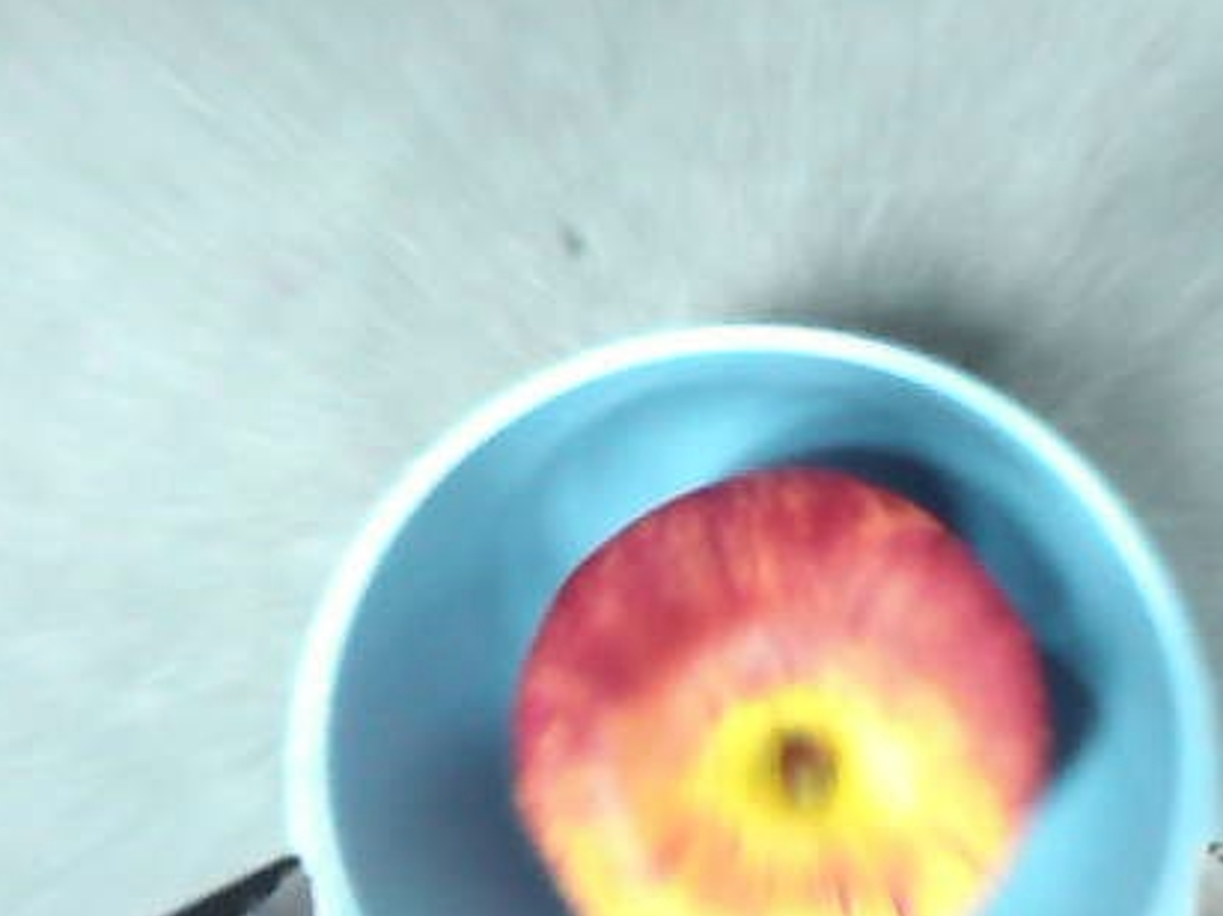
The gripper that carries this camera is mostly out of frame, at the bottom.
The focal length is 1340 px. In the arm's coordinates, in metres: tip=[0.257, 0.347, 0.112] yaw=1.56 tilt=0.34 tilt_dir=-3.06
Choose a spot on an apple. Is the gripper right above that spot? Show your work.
Apple: pixel (784, 712)
Where the gripper would land: (776, 833)
Error right in the picture ≈ 0.001 m
Error up in the picture ≈ 0.015 m
Picture right, in the arm's axes = (cos(yaw), sin(yaw)) = (cos(1.56), sin(1.56)) = (0.011, 1.000)
Picture up, in the arm's axes = (-sin(yaw), cos(yaw)) = (-1.000, 0.011)
Move = error right * picture right + error up * picture up = 0.001 * (0.011, 1.000) + 0.015 * (-1.000, 0.011) = (-0.015, 0.001) m
Goal = tip + move = (0.257, 0.347) + (-0.015, 0.001) = (0.242, 0.348) m
Length of the move = sqrt((-0.015)^2 + 0.001^2) = 0.015 m
Lined up (within 0.02 m)? 0.015 < 0.02, so yes
